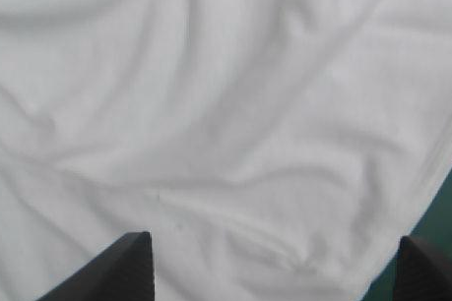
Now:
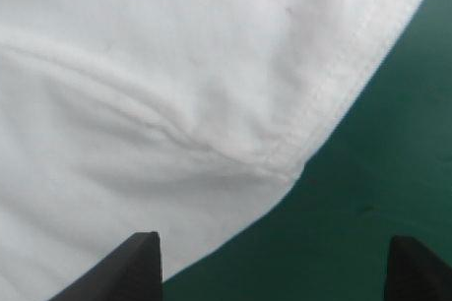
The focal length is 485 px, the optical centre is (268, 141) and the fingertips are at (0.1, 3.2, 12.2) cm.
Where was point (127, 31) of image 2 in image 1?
[273, 209]
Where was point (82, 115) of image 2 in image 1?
[243, 250]
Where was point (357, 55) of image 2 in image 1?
[399, 225]
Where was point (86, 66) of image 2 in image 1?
[249, 225]
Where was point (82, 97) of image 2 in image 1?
[244, 241]
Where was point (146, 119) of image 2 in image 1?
[278, 254]
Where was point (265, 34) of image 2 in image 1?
[347, 213]
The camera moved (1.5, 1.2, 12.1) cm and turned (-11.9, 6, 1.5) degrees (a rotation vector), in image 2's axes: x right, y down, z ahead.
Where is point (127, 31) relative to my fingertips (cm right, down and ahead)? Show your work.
Match in image 1: (273, 209)
Lens distortion: small
Without the rotation = (273, 209) rotated by (11.9, -6, -1.5) degrees = (223, 108)
Disparity in x = 223 - 127 = 96 px
Pixels from centre = 223 - 268 = -45 px
Depth = (focal length · move right - pixels from centre · move ahead) / disparity = (485 · 1.5 - (-45) · 12.1) / 96 = (727.5 - (-544.5)) / 96 = 1272 / 96 = 13.2 cm
Right of the camera = (x - centre x) · depth / focal length = (127 - 268) · 13.2 / 485 = -3.8 cm
Down from the camera = (y - centre y) · depth / focal length = (31 - 141) · 13.2 / 485 = -3.0 cm
Offset = (right, down, depth) - fingertips = (-3.8, -3.0, 13.2) - (0.1, 3.2, 12.2) = (-3.9, -6.2, 1.0) cm
Between the fingers? no
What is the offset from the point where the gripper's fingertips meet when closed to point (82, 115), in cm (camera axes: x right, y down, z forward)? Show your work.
Match in image 1: (243, 250)
Lens distortion: small
Without the rotation = (243, 250) rotated by (11.9, -6, -1.5) degrees = (194, 149)
Disparity in x = 194 - 82 = 112 px
Pixels from centre = 194 - 268 = -74 px
Depth = (focal length · move right - pixels from centre · move ahead) / disparity = (485 · 1.5 - (-74) · 12.1) / 112 = (727.5 - (-895.4)) / 112 = 1622.9 / 112 = 14.5 cm
Right of the camera = (x - centre x) · depth / focal length = (82 - 268) · 14.5 / 485 = -5.6 cm
Down from the camera = (y - centre y) · depth / focal length = (115 - 141) · 14.5 / 485 = -0.8 cm
Offset = (right, down, depth) - fingertips = (-5.6, -0.8, 14.5) - (0.1, 3.2, 12.2) = (-5.7, -4.0, 2.3) cm
Between the fingers? no
